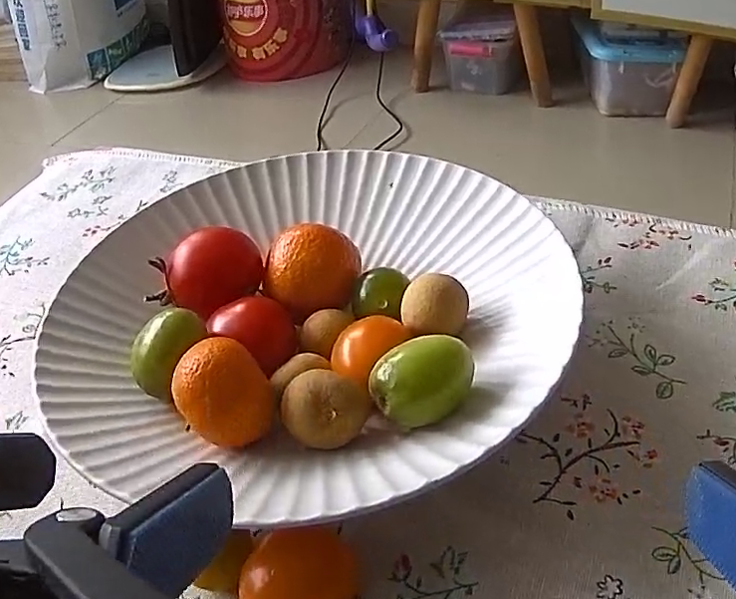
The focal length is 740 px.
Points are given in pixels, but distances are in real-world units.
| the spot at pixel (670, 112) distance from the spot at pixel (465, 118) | 13 in |
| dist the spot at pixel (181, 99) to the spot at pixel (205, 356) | 48 in |
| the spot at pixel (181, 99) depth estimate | 53 in |
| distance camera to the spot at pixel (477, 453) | 8 in |
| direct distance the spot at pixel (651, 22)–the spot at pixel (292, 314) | 36 in |
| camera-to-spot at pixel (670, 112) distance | 42 in |
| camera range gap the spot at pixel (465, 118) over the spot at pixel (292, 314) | 34 in |
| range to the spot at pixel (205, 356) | 9 in |
